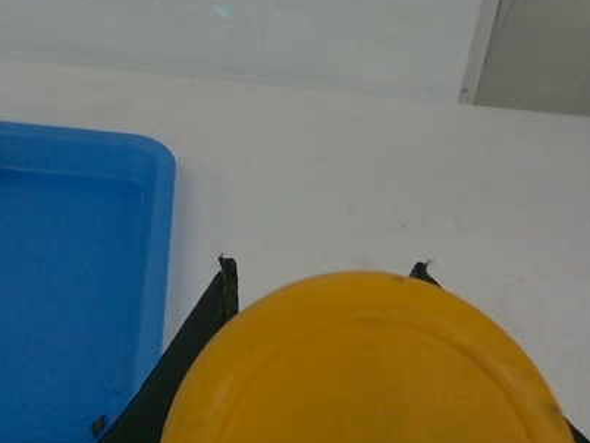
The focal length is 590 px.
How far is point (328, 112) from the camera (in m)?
0.617
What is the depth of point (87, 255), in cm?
40.8
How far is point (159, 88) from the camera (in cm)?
59.5
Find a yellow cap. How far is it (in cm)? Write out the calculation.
Position in the image: (360, 383)
Endpoints: (182, 385), (545, 385)
Apparent span = 545 - 182 = 363 px
True span ~ 4.0 cm
Depth = focal length * true span / apparent span = 590 * 4.0 / 363 = 6.5 cm
